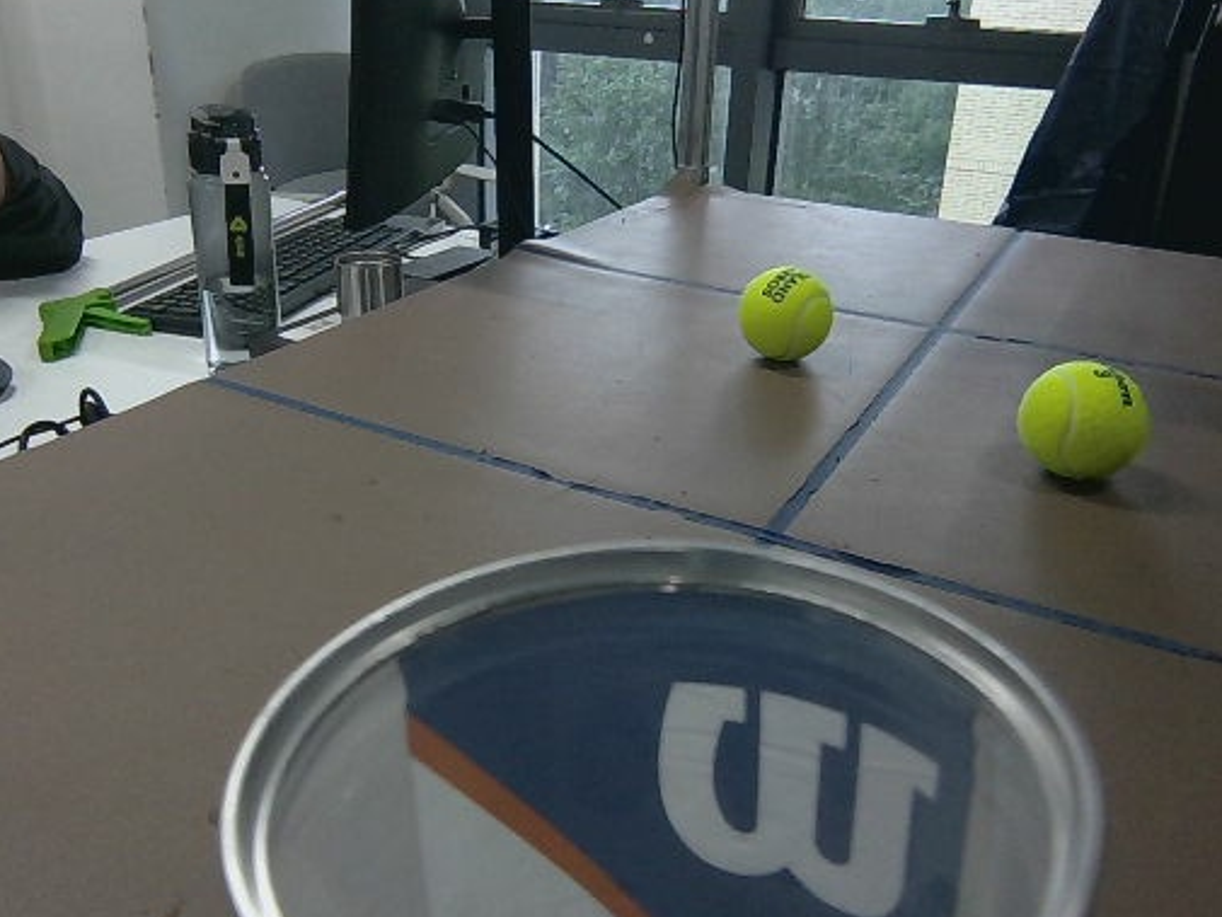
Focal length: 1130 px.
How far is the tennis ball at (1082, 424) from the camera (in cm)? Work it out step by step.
Physical size: about 6.5 cm
Opposite edges: (1082, 361), (1082, 477)
Apparent size = 477 - 361 = 116 px
Depth = focal length * physical size / apparent size = 1130 * 6.5 / 116 = 63.3 cm
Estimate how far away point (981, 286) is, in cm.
102.3
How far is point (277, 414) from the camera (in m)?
0.700
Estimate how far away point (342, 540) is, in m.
0.561
